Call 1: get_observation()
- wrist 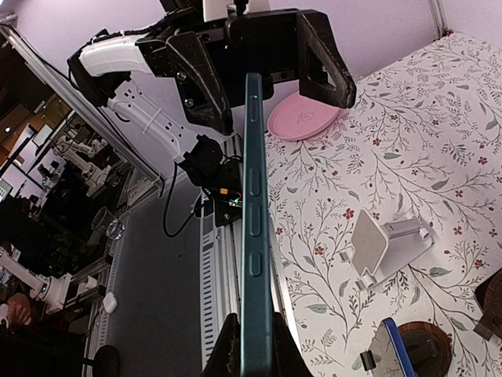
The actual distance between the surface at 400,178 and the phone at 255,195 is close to 39.6 centimetres.
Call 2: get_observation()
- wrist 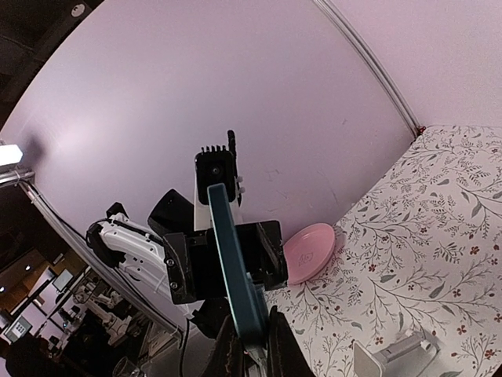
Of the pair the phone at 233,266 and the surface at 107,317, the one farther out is the surface at 107,317.
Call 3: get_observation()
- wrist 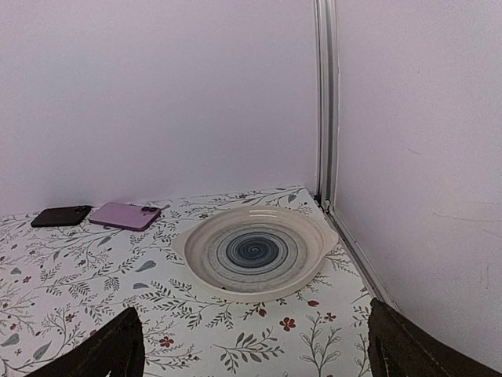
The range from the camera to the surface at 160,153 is 48.5 centimetres.
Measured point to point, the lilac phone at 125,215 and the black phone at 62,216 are 16.4 centimetres apart.
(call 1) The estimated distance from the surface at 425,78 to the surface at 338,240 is 43.8 centimetres.
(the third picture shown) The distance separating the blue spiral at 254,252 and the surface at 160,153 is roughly 27.0 centimetres.
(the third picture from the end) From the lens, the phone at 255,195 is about 8.7 centimetres away.
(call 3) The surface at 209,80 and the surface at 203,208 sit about 22.9 centimetres from each other.
